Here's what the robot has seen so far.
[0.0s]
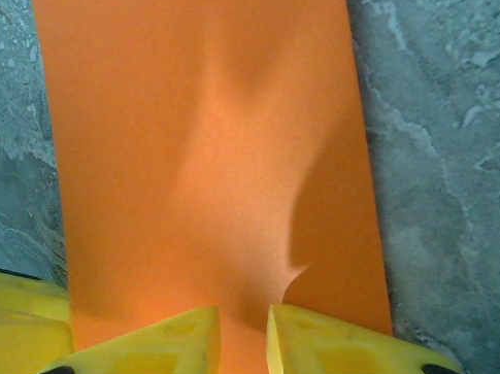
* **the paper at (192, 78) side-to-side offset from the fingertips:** left 1.3 cm
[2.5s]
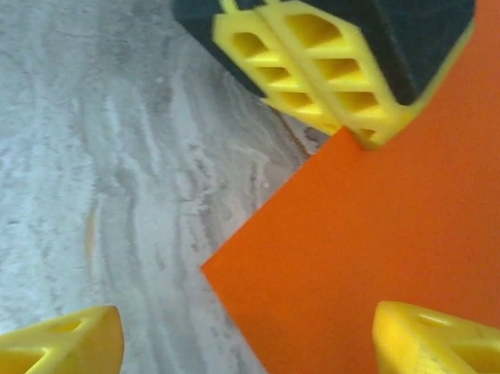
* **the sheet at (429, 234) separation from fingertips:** 7.2 cm
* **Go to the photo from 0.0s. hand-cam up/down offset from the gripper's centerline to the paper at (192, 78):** up 5.2 cm
